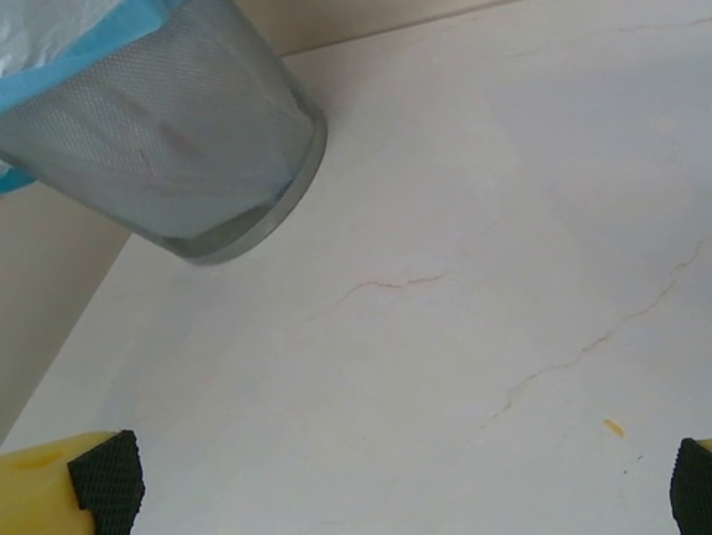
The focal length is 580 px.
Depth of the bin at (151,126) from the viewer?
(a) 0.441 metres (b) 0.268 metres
a
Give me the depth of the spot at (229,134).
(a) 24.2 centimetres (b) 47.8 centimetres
b
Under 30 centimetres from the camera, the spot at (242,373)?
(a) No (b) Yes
a
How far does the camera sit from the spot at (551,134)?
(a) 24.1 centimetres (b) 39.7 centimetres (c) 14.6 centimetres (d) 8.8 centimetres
b
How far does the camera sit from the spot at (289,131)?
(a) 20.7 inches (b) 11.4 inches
a
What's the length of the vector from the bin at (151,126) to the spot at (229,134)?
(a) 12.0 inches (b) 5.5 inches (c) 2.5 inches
c
